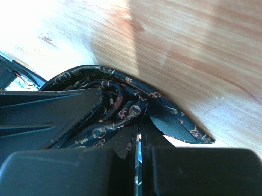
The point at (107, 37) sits 9.1 cm from the camera.
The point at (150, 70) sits 9.2 cm from the camera.
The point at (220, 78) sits 6.6 cm from the camera.
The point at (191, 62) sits 6.8 cm from the camera.
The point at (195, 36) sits 5.7 cm from the camera.
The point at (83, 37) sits 10.8 cm from the camera.
